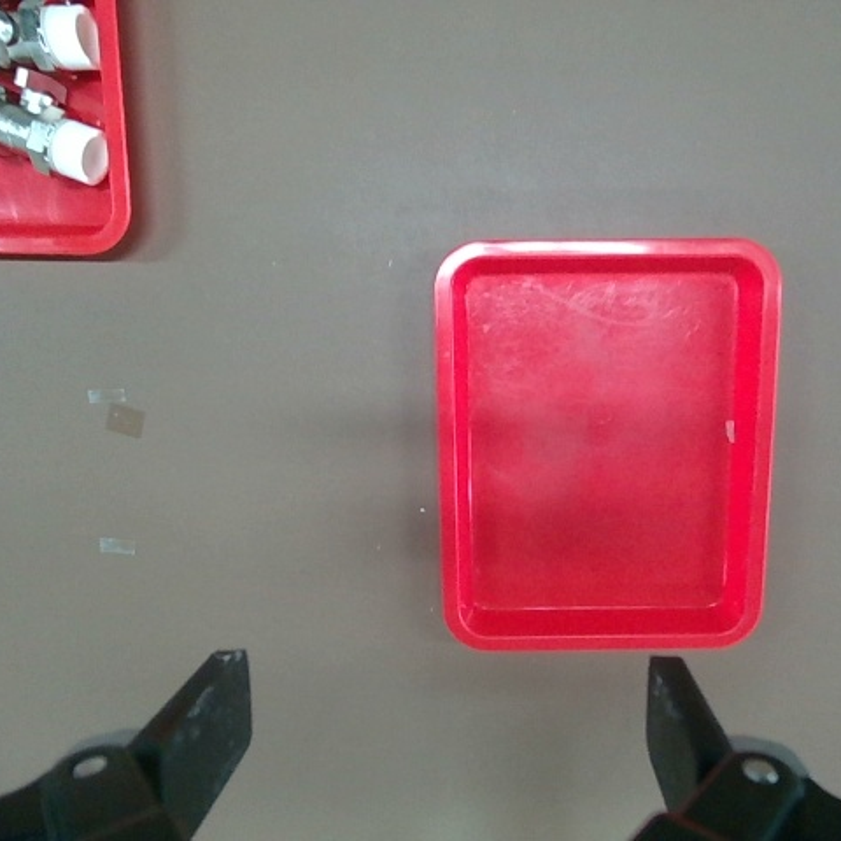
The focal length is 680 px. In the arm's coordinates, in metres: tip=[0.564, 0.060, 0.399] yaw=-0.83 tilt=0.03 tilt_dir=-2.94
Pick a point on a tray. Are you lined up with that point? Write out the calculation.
Tray: at (610, 440)
Where the gripper would land: (490, 425)
Offset right in the image ≈ 0.100 m
Offset up in the image ≈ -0.014 m
Image right, in the arm's axes = (cos(yaw), sin(yaw)) = (cos(-0.83), sin(-0.83)) = (0.675, -0.738)
Image up, in the arm's axes = (-sin(yaw), cos(yaw)) = (0.738, 0.675)
Move = offset right * image right + offset up * image up = 0.100 * (0.675, -0.738) + (-0.014) * (0.738, 0.675) = (0.057, -0.083) m
New position = tip + move = (0.564, 0.060) + (0.057, -0.083) = (0.621, -0.023) m
Distance to move = sqrt(0.057^2 + (-0.083)^2) = 0.101 m
Lined up (within 0.02 m)? 0.101 >= 0.02, so no
